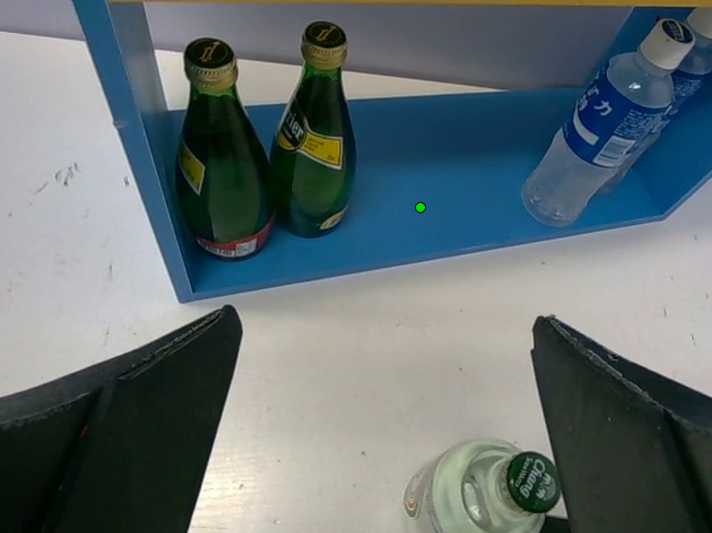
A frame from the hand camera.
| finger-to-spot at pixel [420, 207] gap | 36.3 cm. |
